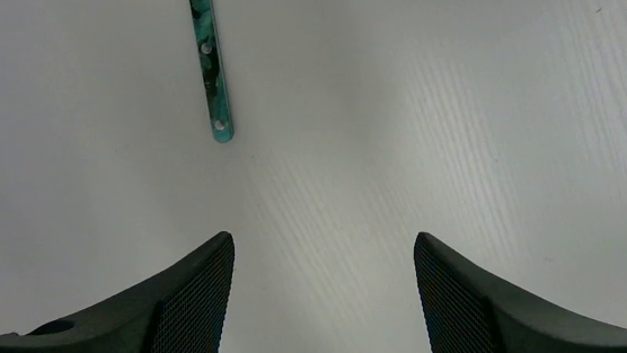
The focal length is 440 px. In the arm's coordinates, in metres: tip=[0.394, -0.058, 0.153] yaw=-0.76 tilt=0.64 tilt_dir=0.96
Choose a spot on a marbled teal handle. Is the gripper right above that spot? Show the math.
Marbled teal handle: at (208, 44)
Going straight down, the gripper lands at: (347, 163)
Offset right in the image ≈ -0.084 m
Offset up in the image ≈ 0.072 m
Image right, in the arm's axes = (cos(yaw), sin(yaw)) = (cos(-0.76), sin(-0.76)) = (0.725, -0.689)
Image up, in the arm's axes = (-sin(yaw), cos(yaw)) = (0.689, 0.725)
Move = offset right × image right + offset up × image up = -0.084 × (0.725, -0.689) + 0.072 × (0.689, 0.725) = (-0.011, 0.110) m
Target = tip + move = (0.394, -0.058) + (-0.011, 0.110) = (0.383, 0.052) m
Distance to move = √((-0.011)² + 0.110²) = 0.111 m
Lined up (within 0.02 m)? 0.111 ≥ 0.02, so no
